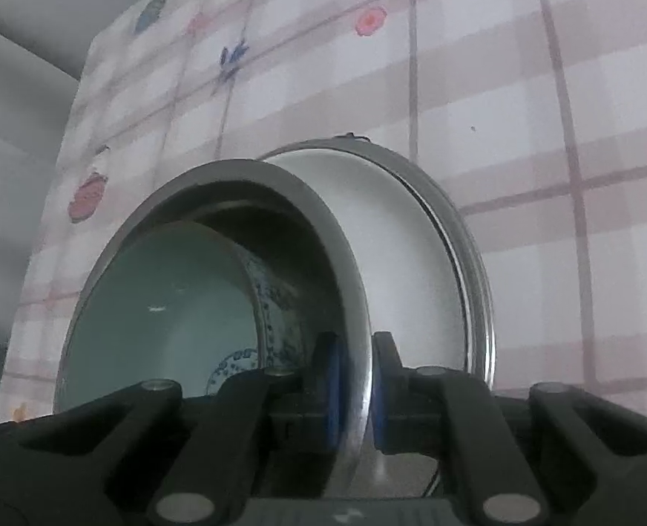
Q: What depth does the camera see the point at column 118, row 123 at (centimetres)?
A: ~49.3 cm
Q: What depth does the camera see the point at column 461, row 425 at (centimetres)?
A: ~8.0 cm
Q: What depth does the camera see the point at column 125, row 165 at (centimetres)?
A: ~45.2 cm
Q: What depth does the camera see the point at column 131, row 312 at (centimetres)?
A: ~20.6 cm
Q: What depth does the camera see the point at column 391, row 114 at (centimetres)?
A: ~27.0 cm
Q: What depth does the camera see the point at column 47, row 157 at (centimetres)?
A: ~136.5 cm
